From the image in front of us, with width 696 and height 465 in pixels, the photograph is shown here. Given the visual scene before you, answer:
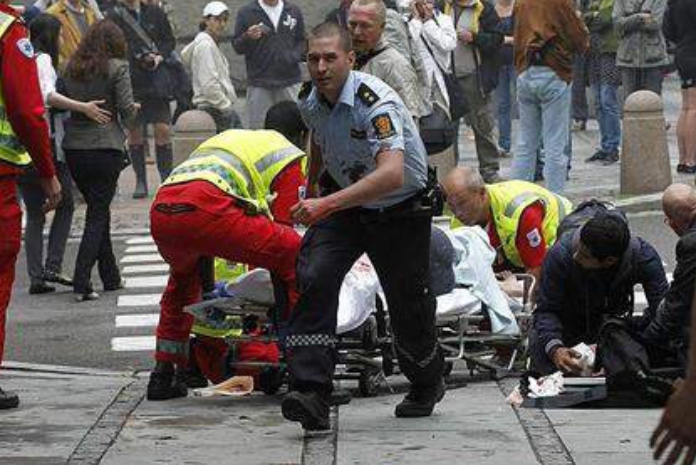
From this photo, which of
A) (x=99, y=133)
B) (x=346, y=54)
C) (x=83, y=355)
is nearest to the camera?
(x=346, y=54)

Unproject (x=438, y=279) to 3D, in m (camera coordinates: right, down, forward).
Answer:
(0.38, 0.20, 9.98)

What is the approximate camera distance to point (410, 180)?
332 inches

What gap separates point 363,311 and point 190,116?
7.71 meters

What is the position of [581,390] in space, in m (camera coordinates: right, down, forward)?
(0.88, 0.59, 8.92)

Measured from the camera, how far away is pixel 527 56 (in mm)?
16384

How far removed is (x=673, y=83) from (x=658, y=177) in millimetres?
12915

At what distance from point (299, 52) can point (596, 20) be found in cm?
279

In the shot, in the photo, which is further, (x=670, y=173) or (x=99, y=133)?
(x=670, y=173)

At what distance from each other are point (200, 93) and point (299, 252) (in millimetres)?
9590

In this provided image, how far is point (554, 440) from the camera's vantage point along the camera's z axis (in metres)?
8.07

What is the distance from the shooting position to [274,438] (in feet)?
27.4

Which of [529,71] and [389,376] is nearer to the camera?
[389,376]

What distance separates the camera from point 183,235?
29.9ft

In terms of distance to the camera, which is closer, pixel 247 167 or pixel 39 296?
pixel 247 167

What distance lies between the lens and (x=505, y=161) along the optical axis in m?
20.2

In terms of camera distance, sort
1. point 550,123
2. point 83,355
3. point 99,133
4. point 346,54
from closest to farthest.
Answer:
point 346,54, point 83,355, point 99,133, point 550,123

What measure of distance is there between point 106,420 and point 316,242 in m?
1.07

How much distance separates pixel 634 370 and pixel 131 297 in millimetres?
5121

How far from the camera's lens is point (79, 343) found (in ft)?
38.5

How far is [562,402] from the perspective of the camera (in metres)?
8.88

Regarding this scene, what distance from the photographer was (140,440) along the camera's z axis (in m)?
8.32

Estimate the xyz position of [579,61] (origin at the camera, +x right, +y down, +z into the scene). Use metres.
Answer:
(2.17, -1.61, 22.24)
